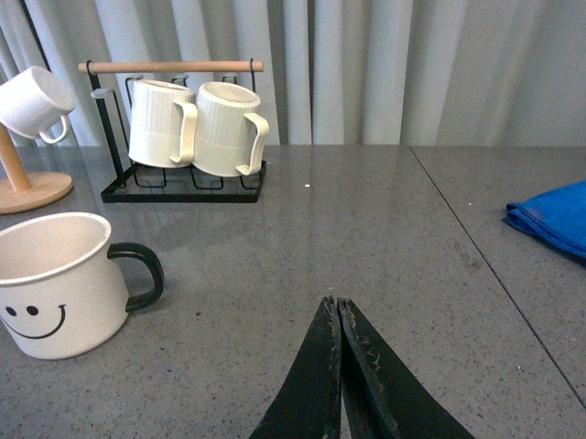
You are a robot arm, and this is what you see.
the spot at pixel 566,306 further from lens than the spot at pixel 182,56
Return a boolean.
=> false
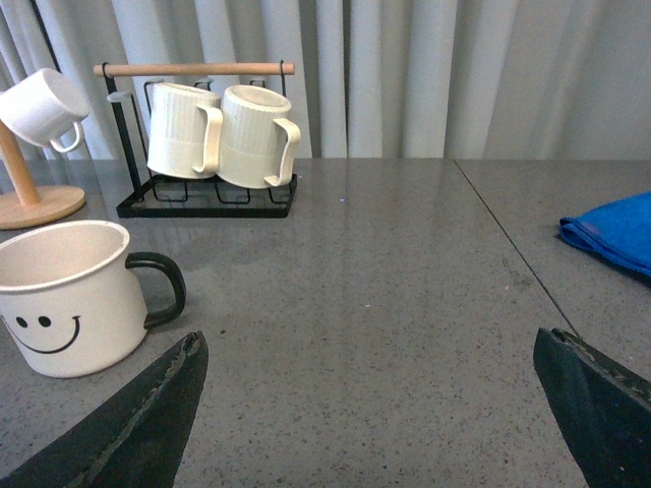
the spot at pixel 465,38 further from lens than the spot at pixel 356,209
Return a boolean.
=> true
